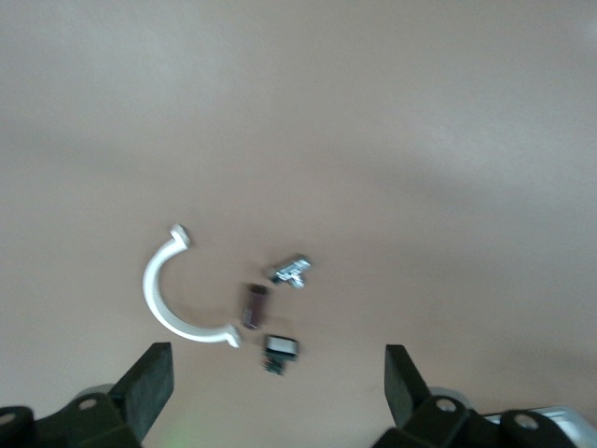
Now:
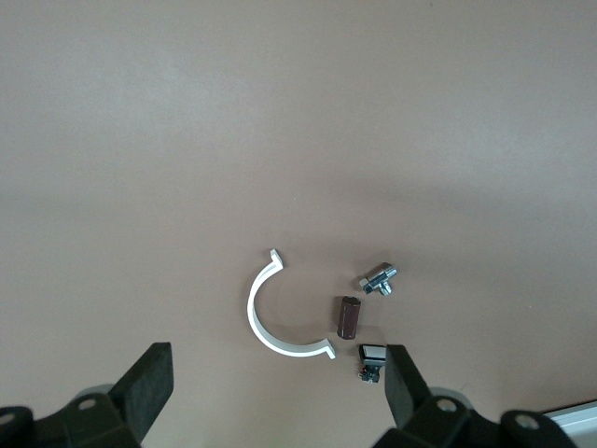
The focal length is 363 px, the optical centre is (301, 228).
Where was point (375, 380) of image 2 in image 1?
[280, 373]
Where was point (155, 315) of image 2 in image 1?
[47, 281]
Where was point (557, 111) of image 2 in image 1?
[498, 114]
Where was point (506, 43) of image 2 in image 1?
[452, 30]
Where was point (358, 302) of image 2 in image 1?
[267, 292]
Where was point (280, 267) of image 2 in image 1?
[185, 246]
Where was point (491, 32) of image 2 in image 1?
[436, 15]
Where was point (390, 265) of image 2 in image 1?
[303, 257]
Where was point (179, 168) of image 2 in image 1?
[77, 124]
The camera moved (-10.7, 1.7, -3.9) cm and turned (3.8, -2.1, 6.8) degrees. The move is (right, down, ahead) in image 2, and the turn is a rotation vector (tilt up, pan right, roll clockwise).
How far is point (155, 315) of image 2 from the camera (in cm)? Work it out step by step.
In image 1: (47, 281)
Lens distortion: small
Without the rotation = (47, 281) rotated by (-3.8, 2.1, -6.8) degrees = (72, 333)
Shift in x = 72 - 155 = -83 px
Pixels from centre = 72 - 301 = -229 px
Depth = (focal length · move right - pixels from centre · move ahead) / shift = (363 · (-10.7) - (-229) · (-3.9)) / (-83) = (-3884.1 - 893.1) / (-83) = -4777.2 / (-83) = 57.6 cm
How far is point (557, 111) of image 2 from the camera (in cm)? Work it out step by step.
In image 1: (498, 114)
Lens distortion: small
Without the rotation = (498, 114) rotated by (-3.8, 2.1, -6.8) degrees = (498, 115)
Shift in x = 498 - 557 = -59 px
Pixels from centre = 498 - 301 = 197 px
Depth = (focal length · move right - pixels from centre · move ahead) / shift = (363 · (-10.7) - 197 · (-3.9)) / (-59) = (-3884.1 - (-768.3)) / (-59) = -3115.8 / (-59) = 52.8 cm
